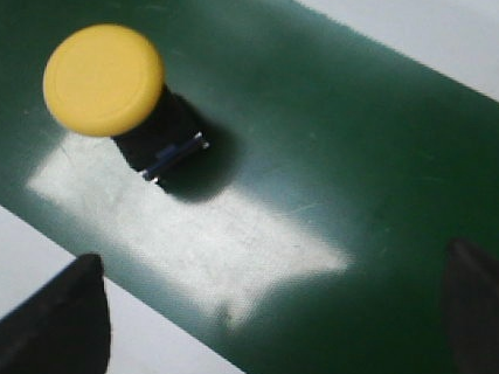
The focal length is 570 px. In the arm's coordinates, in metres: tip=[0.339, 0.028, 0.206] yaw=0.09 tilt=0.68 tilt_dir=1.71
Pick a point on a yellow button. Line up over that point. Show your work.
Yellow button: at (104, 73)
Spot straight below the gripper: (294, 308)
Error right in the image ≈ -0.053 m
Error up in the image ≈ 0.067 m
Image right, in the arm's axes = (cos(yaw), sin(yaw)) = (cos(0.09), sin(0.09)) = (0.996, 0.090)
Image up, in the arm's axes = (-sin(yaw), cos(yaw)) = (-0.090, 0.996)
Move = error right × image right + error up × image up = -0.053 × (0.996, 0.090) + 0.067 × (-0.090, 0.996) = (-0.059, 0.062) m
New position = tip + move = (0.339, 0.028) + (-0.059, 0.062) = (0.280, 0.090) m
Distance to move = √((-0.059)² + 0.062²) = 0.086 m
Lined up already (within 0.02 m)? 0.086 ≥ 0.02, so no
